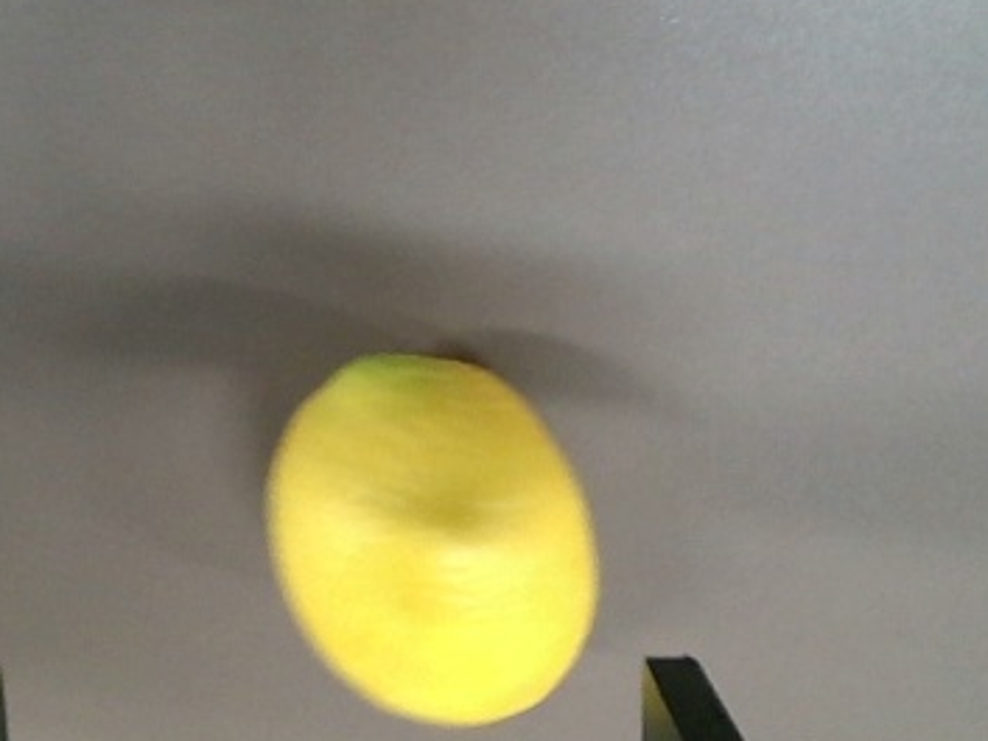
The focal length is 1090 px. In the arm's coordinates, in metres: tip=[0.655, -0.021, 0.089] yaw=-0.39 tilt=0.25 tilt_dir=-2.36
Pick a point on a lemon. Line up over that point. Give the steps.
Lemon: pixel (435, 538)
Going straight down, the gripper lands at: (353, 558)
Error right in the picture ≈ 0.014 m
Error up in the picture ≈ 0.006 m
Picture right, in the arm's axes = (cos(yaw), sin(yaw)) = (cos(-0.39), sin(-0.39)) = (0.925, -0.380)
Picture up, in the arm's axes = (-sin(yaw), cos(yaw)) = (0.380, 0.925)
Move = error right × picture right + error up × picture up = 0.014 × (0.925, -0.380) + 0.006 × (0.380, 0.925) = (0.015, 0.000) m
Target = tip + move = (0.655, -0.021) + (0.015, 0.000) = (0.670, -0.021) m
Distance to move = √(0.015² + 0.000²) = 0.015 m
Lined up to begin with (within 0.02 m)? 0.015 < 0.02, so yes
